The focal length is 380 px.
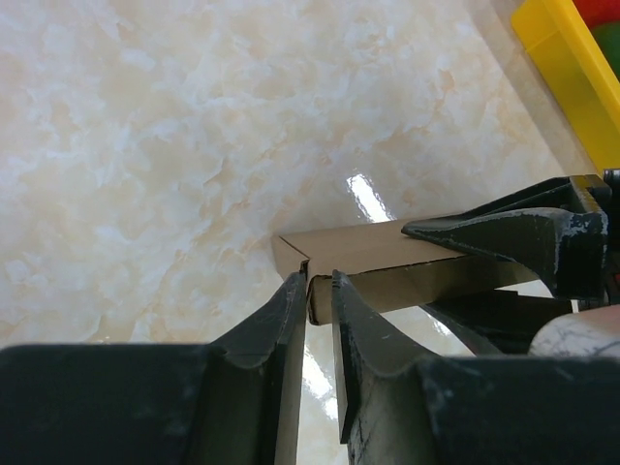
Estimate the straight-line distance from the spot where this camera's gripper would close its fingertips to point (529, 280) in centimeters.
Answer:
12.3

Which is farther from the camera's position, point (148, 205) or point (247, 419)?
point (148, 205)

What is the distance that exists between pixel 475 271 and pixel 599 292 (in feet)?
0.30

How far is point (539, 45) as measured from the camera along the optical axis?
0.33 metres

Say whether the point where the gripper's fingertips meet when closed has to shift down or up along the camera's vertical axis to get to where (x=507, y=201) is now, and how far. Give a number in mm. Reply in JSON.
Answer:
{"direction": "up", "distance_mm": 35}

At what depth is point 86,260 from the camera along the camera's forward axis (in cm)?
27.7

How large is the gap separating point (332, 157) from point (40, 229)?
0.743ft

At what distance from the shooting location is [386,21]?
0.33 m

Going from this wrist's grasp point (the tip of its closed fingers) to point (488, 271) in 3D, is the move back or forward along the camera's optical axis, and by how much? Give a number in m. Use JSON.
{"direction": "forward", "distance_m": 0.039}

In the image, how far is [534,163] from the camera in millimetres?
350

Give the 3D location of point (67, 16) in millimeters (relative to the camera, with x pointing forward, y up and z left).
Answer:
(280, 162, 185)

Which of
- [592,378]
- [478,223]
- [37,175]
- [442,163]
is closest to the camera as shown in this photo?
[592,378]

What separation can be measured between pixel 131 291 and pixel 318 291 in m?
0.18

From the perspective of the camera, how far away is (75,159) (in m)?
0.28

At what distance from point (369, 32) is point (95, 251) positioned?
11.21 inches

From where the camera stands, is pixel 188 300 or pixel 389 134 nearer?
pixel 188 300

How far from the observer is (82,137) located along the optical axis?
27.9 cm

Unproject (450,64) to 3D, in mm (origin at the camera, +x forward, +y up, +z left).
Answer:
(338, 152, -122)

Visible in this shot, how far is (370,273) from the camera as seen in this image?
6.63 inches

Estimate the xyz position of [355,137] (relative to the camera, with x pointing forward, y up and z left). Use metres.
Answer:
(0.319, 0.081, -0.034)

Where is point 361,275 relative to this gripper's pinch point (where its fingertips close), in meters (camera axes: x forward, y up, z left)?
(0.019, 0.000, -0.020)

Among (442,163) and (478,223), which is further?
(442,163)

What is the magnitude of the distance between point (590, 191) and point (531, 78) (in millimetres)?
280

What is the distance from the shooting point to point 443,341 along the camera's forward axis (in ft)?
1.07

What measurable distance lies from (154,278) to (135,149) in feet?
0.32

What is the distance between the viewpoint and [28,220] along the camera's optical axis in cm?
27.1

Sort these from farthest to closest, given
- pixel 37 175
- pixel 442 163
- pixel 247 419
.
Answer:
pixel 442 163
pixel 37 175
pixel 247 419
